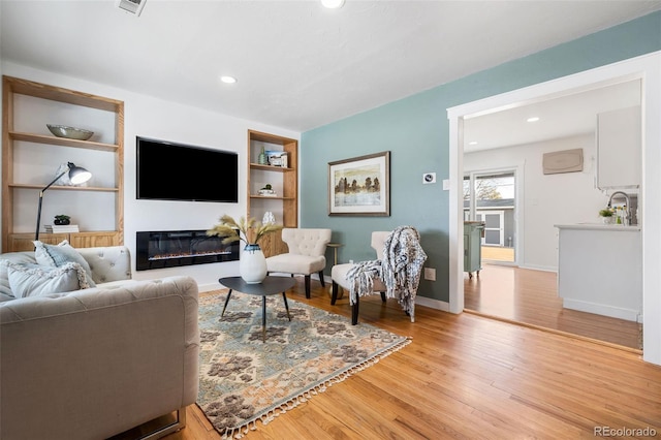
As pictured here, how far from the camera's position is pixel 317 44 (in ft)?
7.68

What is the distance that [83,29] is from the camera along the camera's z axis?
2.16m

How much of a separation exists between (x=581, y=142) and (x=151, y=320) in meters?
6.87

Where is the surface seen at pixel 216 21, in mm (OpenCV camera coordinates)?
(-831, -1448, 2068)

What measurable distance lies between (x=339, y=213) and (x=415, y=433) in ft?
10.3

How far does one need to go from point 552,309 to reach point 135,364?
147 inches

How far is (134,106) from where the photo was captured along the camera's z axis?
3287 mm

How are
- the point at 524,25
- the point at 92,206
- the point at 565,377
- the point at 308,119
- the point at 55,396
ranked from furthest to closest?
the point at 308,119, the point at 92,206, the point at 524,25, the point at 565,377, the point at 55,396

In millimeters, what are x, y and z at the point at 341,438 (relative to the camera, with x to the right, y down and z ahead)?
(49, 986, 1282)

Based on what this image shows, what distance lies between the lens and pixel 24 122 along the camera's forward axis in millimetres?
2850

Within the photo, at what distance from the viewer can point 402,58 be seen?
8.35 feet

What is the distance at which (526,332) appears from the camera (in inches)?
97.8

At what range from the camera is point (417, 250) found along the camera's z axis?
2688 millimetres

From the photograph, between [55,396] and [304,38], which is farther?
[304,38]

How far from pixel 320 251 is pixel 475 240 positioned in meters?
2.58

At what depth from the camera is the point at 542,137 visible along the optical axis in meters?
5.32

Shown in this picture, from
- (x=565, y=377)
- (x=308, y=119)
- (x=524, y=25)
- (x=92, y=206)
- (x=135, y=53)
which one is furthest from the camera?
(x=308, y=119)

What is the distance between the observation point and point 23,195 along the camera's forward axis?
285 cm

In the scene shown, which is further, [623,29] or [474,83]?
[474,83]

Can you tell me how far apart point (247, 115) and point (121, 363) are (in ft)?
11.8

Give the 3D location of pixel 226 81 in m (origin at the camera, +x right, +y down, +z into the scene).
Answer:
(-1.09, -1.46, 2.99)

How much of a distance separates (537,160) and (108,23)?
6755mm
